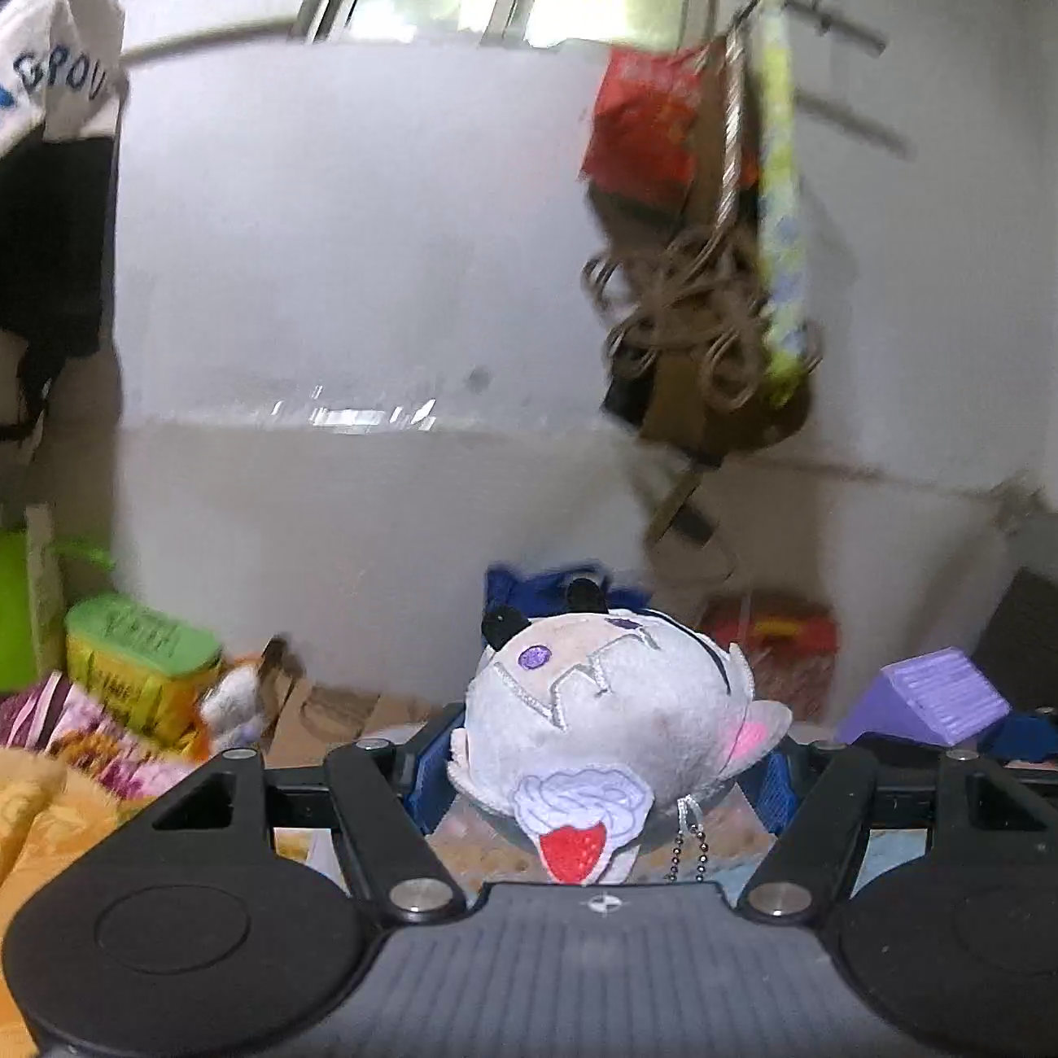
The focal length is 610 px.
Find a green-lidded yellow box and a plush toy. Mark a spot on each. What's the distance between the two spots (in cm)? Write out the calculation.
Green-lidded yellow box: at (144, 662), depth ≈ 72.3 cm
Plush toy: at (601, 732), depth ≈ 11.4 cm
Difference across the image ≈ 69.3 cm
Depth difference = 72.3 - 11.4 = 60.9 cm
Total distance = √(difference across the image² + depth difference²) = √(69.3² + 60.9²) = 92.3 cm
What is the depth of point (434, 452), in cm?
87.7
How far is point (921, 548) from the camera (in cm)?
108.9
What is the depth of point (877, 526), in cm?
105.6
